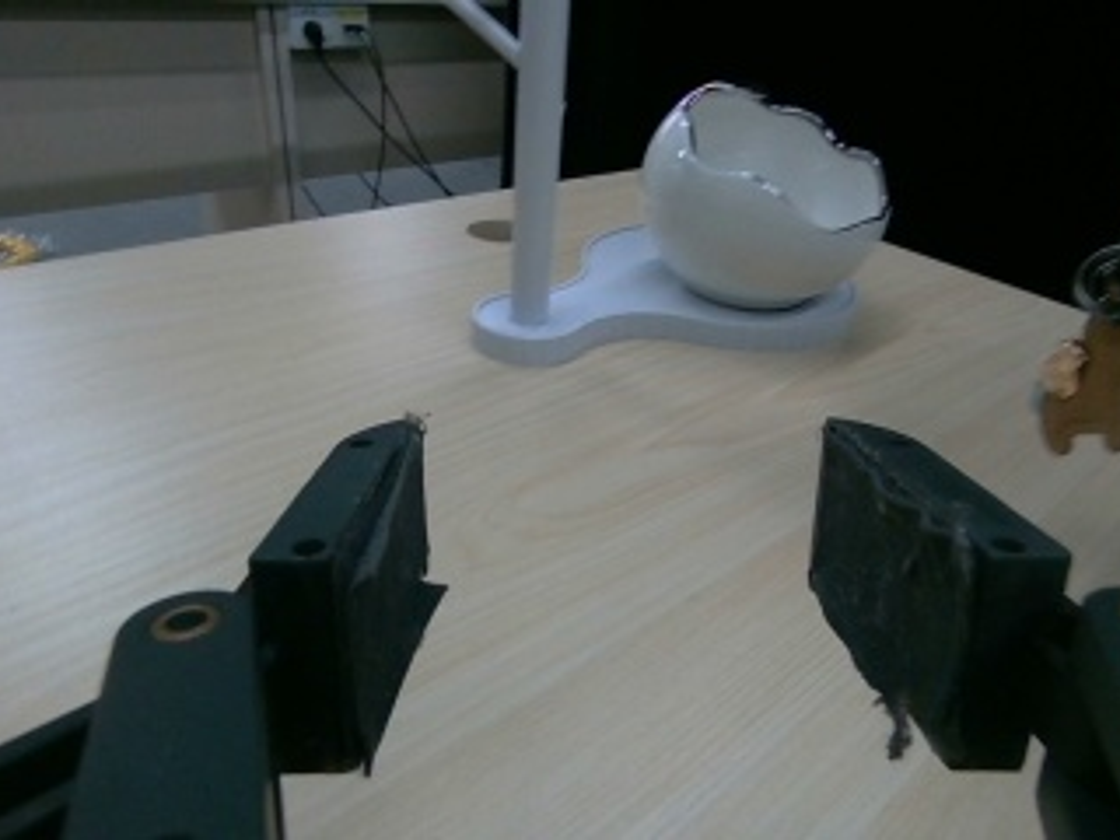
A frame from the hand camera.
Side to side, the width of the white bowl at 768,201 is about 122 mm.
